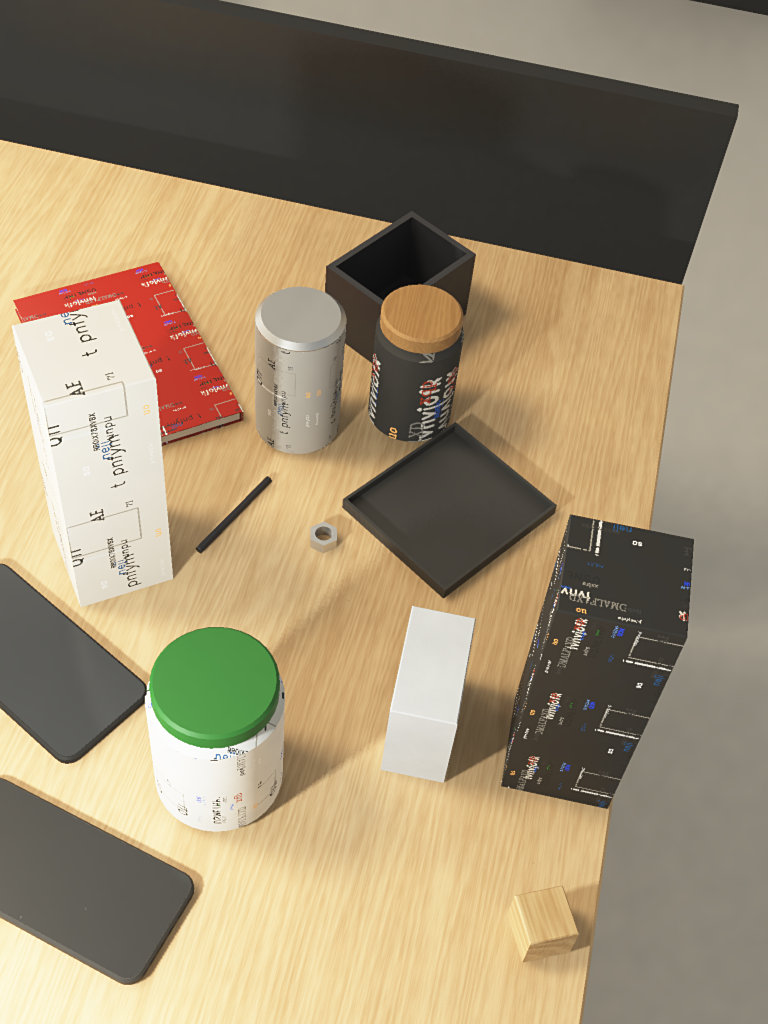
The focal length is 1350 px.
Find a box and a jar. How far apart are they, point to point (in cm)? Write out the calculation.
Box: pixel (98, 448), depth ≈ 83.5 cm
Jar: pixel (216, 728), depth ≈ 76.7 cm
Gap in the image plane ≈ 18.1 cm
Depth gap = 83.5 - 76.7 = 6.8 cm
Straight-line distance = √(gap in the image plane² + depth gap²) = √(18.1² + 6.8²) = 19.3 cm
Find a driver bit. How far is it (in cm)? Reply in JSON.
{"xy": [233, 514], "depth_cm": 100.7}
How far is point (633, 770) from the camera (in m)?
1.720
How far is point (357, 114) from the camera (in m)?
1.279
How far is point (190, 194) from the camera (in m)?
1.234
